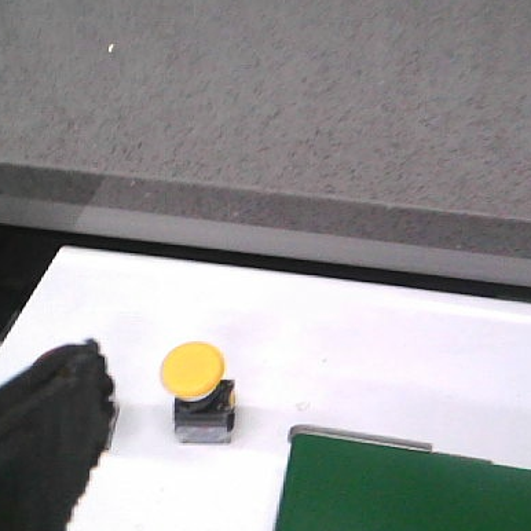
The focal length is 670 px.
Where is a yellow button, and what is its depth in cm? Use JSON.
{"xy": [194, 365], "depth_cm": 41.1}
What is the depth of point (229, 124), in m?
0.544
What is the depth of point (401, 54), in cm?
61.6
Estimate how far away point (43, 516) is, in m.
0.080
